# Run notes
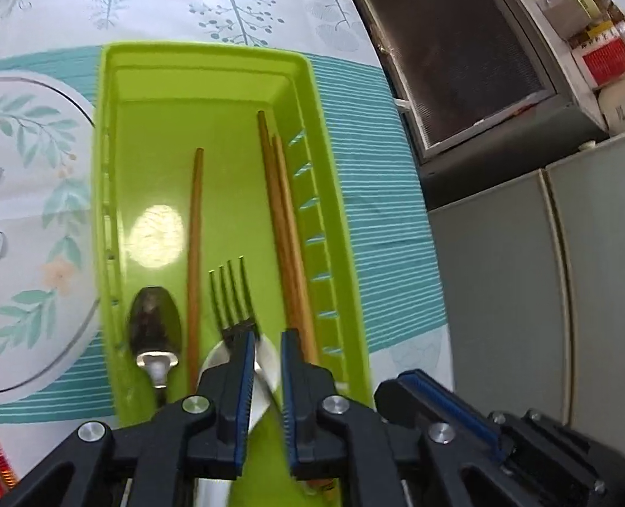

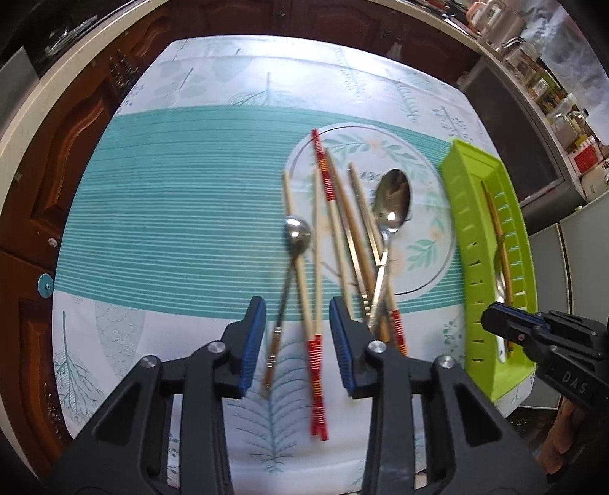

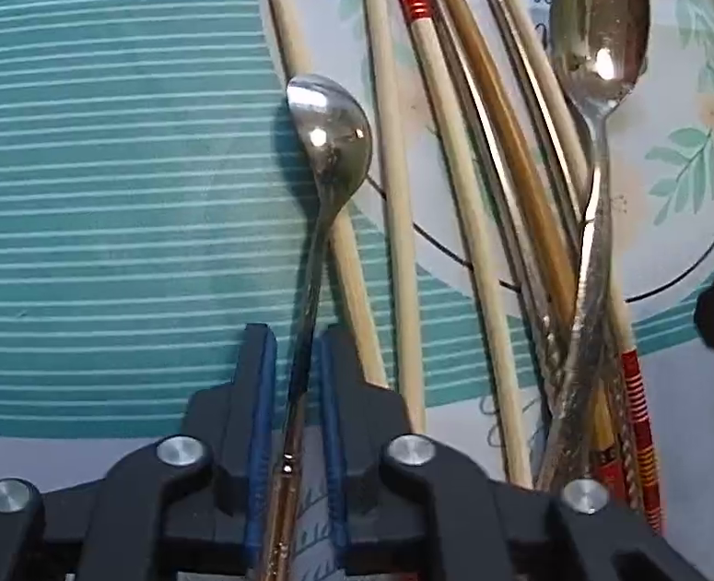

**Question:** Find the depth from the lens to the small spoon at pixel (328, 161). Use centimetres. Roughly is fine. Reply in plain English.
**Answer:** I'd say 13 cm.

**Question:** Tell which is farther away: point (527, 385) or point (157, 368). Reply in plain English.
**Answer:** Probably point (527, 385).

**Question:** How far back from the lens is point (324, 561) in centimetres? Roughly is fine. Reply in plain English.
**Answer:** That's 14 cm.

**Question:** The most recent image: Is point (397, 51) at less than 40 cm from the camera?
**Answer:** Yes.

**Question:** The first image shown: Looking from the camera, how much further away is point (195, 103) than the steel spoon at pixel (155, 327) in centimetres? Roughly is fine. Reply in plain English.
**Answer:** It's 4 cm farther away.

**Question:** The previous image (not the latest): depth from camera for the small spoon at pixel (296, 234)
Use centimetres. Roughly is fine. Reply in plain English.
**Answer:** 19 cm or so.

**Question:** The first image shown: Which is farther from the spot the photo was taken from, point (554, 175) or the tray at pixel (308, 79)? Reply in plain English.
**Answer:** Point (554, 175), I'd say.

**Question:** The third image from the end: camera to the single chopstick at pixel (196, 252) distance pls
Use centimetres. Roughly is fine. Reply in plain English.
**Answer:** Close to 18 cm.

